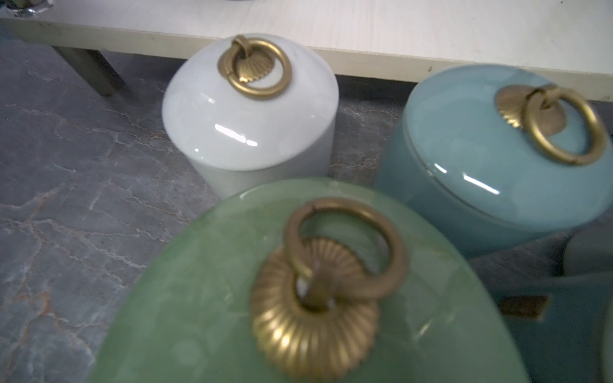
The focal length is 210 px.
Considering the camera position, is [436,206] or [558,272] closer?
[436,206]

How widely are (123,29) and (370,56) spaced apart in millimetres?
156

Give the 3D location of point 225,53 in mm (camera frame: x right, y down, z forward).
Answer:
(-30, -46, 79)

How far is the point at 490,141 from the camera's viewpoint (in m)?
0.07

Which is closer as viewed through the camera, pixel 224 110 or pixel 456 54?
pixel 224 110

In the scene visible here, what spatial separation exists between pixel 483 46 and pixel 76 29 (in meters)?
0.26

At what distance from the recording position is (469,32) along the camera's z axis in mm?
135

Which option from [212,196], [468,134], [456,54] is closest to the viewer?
[468,134]

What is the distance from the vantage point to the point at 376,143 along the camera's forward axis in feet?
0.58

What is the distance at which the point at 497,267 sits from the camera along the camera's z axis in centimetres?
13.4

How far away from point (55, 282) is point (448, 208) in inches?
8.65

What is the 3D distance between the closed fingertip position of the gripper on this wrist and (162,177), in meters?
0.14

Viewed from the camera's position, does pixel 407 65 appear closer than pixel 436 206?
No

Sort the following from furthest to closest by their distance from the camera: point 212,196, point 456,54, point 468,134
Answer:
point 212,196, point 456,54, point 468,134

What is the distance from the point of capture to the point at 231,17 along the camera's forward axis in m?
0.14

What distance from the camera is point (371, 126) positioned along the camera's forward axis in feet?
0.60

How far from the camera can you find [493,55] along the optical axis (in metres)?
0.12

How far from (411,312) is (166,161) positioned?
186 millimetres

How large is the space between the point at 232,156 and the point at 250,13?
0.12 m

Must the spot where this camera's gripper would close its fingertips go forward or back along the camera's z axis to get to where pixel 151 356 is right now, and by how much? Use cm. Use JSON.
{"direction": "back", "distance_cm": 4.7}

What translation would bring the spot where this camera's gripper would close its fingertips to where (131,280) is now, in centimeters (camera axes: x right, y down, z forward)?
(-11.0, 0.3, 3.7)

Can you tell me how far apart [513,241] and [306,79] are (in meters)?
0.10

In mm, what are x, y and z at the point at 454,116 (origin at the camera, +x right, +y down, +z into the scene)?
(54, -24, 79)

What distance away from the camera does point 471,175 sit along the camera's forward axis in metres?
0.07

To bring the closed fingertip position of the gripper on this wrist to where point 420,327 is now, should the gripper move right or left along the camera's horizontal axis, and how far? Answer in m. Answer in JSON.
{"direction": "right", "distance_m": 0.027}

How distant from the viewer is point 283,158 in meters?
0.08

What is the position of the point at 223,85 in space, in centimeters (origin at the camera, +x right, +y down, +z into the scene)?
(-3.1, -3.5, 7.9)
